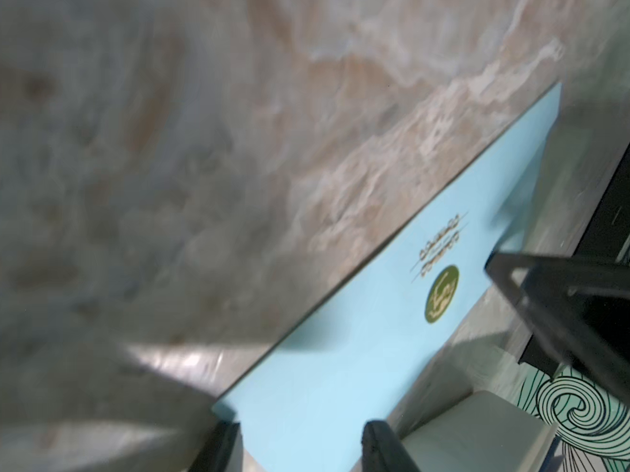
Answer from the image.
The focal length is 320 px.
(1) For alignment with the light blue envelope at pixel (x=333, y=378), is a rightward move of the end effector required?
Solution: Yes.
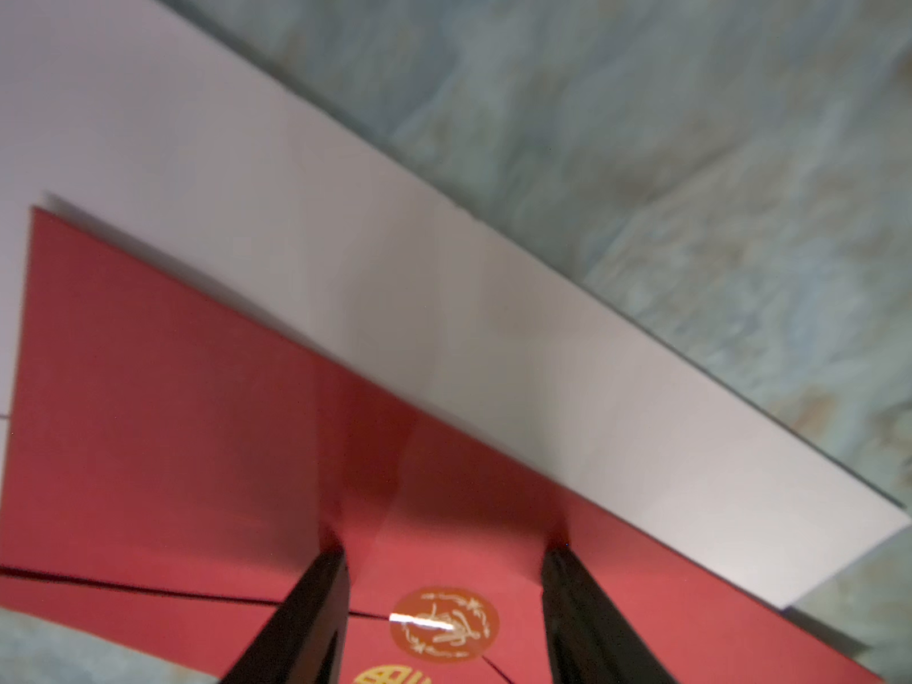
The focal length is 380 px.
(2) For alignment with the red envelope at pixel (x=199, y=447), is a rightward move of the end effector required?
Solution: No.
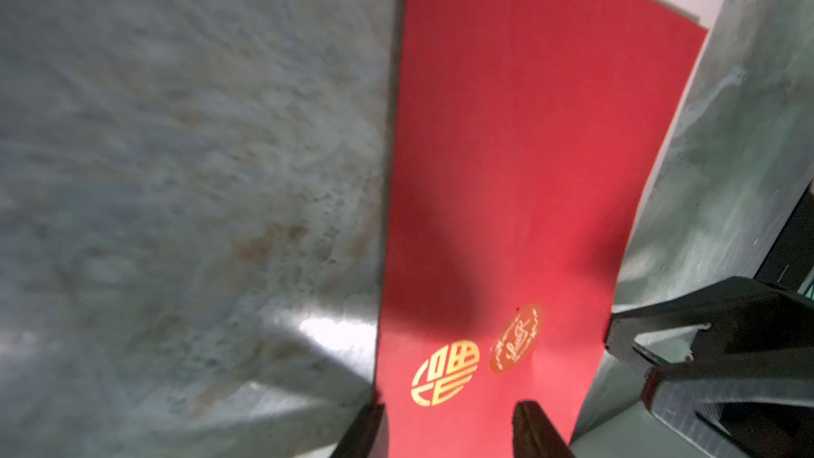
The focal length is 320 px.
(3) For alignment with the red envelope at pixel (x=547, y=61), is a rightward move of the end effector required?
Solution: Yes.
